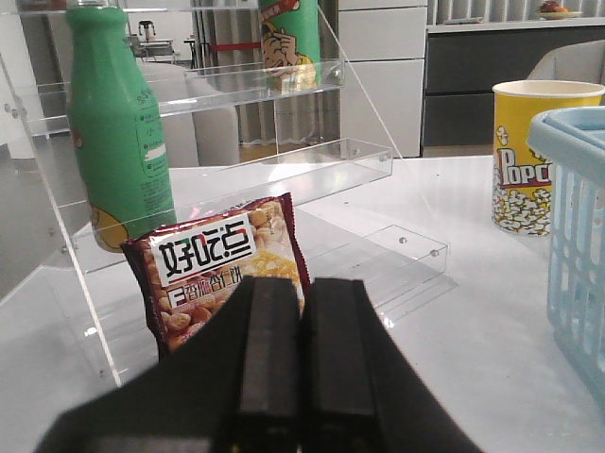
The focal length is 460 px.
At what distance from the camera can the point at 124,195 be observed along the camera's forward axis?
35.2 centimetres

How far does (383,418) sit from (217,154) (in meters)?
1.69

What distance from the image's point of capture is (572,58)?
5.065ft

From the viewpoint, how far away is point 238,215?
37.0 centimetres

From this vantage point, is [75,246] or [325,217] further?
[325,217]

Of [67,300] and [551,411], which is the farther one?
[67,300]

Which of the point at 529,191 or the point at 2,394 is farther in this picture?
the point at 529,191

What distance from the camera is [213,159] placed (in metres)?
1.71

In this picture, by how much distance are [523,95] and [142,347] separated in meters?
0.47

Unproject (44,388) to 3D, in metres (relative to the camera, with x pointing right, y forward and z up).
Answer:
(-0.207, 0.374, -0.147)

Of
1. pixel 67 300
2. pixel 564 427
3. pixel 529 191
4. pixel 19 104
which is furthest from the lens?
pixel 529 191

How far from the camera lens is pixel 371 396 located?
73 millimetres

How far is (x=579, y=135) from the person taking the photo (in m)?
0.30

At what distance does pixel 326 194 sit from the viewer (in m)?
0.48

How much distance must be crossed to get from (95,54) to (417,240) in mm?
419

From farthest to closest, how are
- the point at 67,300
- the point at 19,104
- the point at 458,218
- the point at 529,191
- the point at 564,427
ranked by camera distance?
the point at 458,218, the point at 529,191, the point at 67,300, the point at 19,104, the point at 564,427

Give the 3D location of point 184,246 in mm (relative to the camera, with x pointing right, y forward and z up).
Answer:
(-88, 343, -30)

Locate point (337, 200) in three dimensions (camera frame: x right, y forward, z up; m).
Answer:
(0.053, 0.730, 0.008)

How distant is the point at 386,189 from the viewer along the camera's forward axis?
769 mm

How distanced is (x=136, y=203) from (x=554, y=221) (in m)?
0.33

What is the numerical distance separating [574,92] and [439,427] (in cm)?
59.9

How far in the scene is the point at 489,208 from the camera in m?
0.67

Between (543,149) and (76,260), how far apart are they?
1.103 ft
